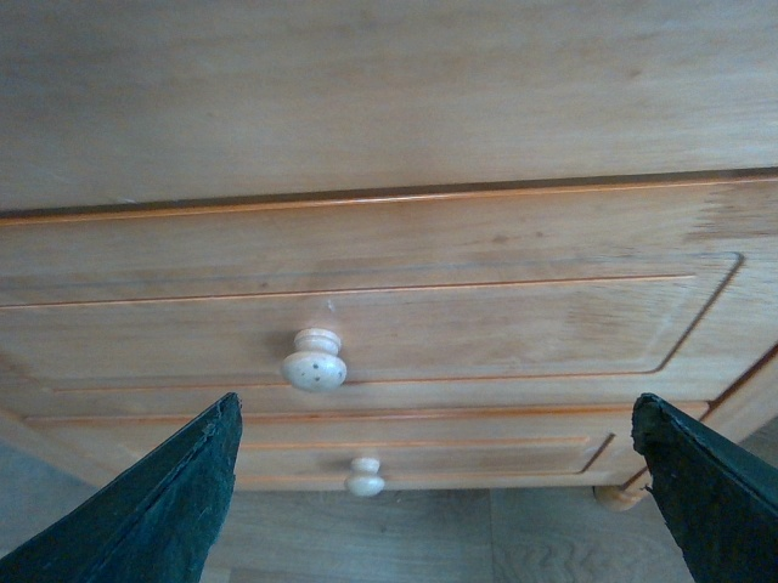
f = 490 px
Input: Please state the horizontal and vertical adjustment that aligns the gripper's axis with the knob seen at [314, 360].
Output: left: 3.5 centimetres / down: 3.6 centimetres
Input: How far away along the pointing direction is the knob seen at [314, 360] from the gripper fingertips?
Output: 6.3 centimetres
